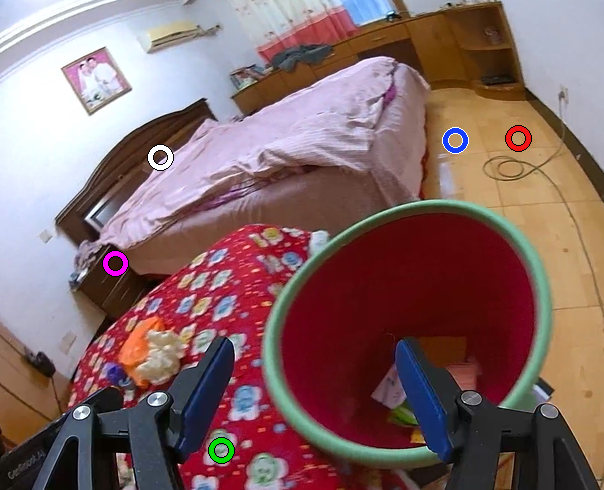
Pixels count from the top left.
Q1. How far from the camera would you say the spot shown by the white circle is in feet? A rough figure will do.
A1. approx. 8 feet

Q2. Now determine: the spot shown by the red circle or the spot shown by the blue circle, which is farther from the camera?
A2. the spot shown by the blue circle

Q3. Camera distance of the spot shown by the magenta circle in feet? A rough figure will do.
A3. approx. 6 feet

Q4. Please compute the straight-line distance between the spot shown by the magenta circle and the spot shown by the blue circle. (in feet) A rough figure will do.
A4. approx. 8 feet

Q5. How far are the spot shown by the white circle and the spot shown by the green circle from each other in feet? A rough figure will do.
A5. approx. 9 feet

